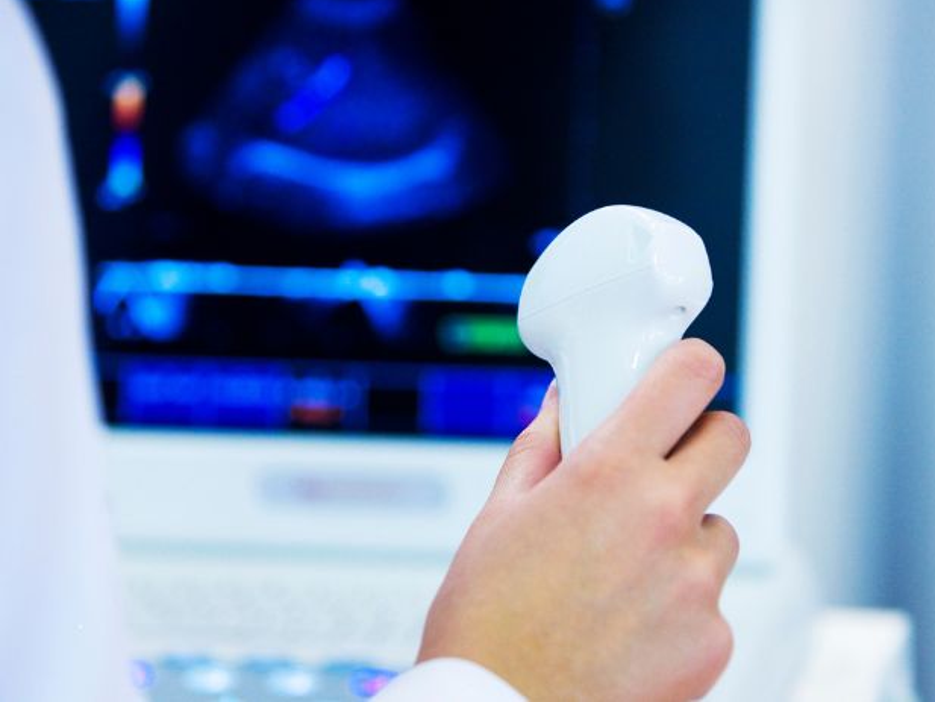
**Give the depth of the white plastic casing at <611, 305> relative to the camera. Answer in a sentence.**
The estimated depth of the white plastic casing at <611, 305> from the camera is 673mm.

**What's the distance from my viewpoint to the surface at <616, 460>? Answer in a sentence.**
The picture puts the surface at <616, 460> at a depth of 646mm.

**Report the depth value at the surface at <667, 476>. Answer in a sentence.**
Relative to the camera, the surface at <667, 476> sits at a depth of 650mm.

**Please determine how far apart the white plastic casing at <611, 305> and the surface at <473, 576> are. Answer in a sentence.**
Between the white plastic casing at <611, 305> and the surface at <473, 576>, the distance is 95mm.

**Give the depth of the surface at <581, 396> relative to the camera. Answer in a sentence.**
From the look of it, the surface at <581, 396> is 677mm from the camera.

